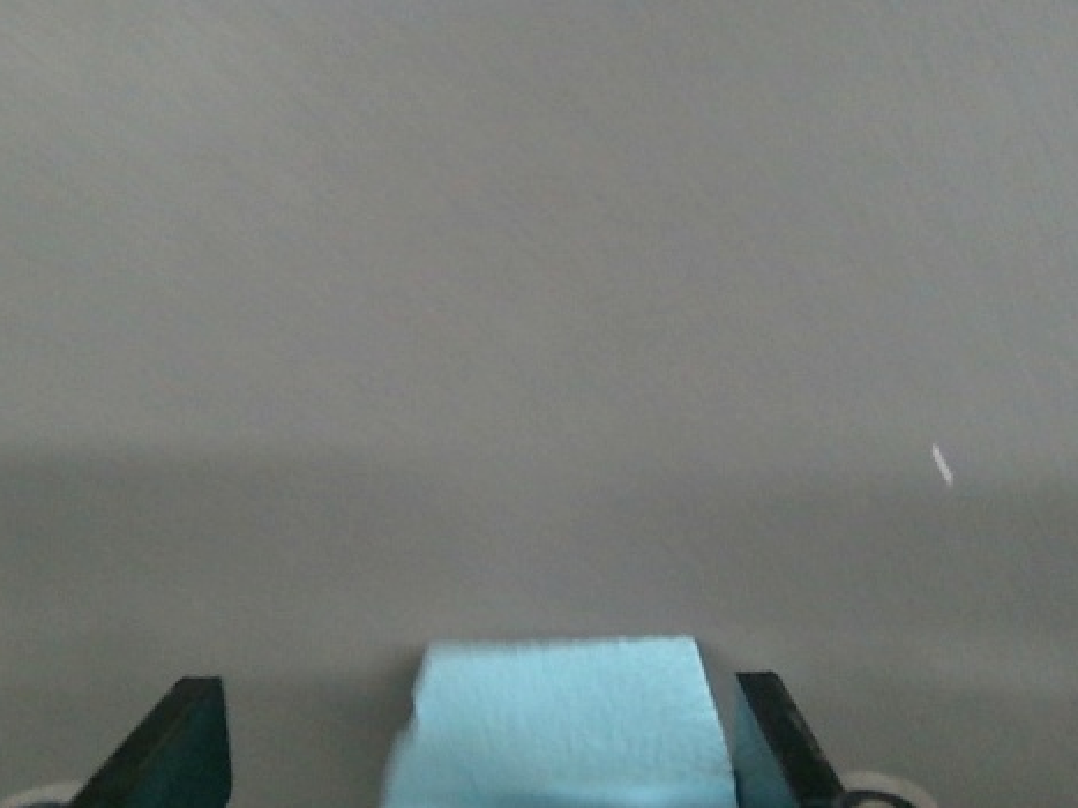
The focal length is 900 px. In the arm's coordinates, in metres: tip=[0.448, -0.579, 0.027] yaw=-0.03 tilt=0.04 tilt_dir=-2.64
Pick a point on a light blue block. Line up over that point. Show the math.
Light blue block: pixel (566, 795)
Going straight down, the gripper lands at: (494, 688)
Offset right in the picture ≈ 0.014 m
Offset up in the picture ≈ -0.013 m
Picture right, in the arm's axes = (cos(yaw), sin(yaw)) = (cos(-0.03), sin(-0.03)) = (1.000, -0.030)
Picture up, in the arm's axes = (-sin(yaw), cos(yaw)) = (0.030, 1.000)
Move = offset right · picture right + offset up · picture up = 0.014 · (1.000, -0.030) + (-0.013) · (0.030, 1.000) = (0.014, -0.013) m
Target = tip + move = (0.448, -0.579) + (0.014, -0.013) = (0.462, -0.592) m
Length of the move = √(0.014² + (-0.013)²) = 0.019 m
Lined up before the move (within 0.02 m)? 0.019 < 0.02, so yes
